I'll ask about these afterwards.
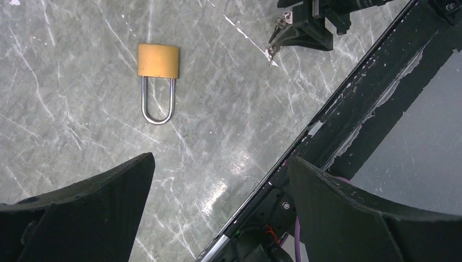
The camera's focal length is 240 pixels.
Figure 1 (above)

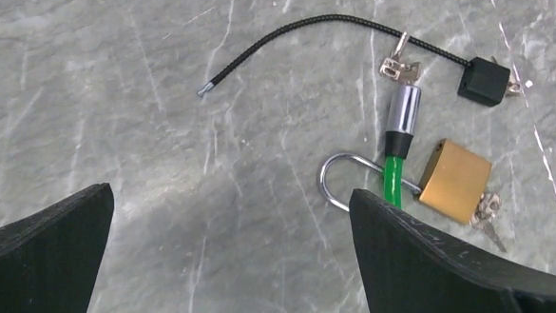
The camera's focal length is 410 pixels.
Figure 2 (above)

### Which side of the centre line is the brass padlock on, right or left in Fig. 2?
right

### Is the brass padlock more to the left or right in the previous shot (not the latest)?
left

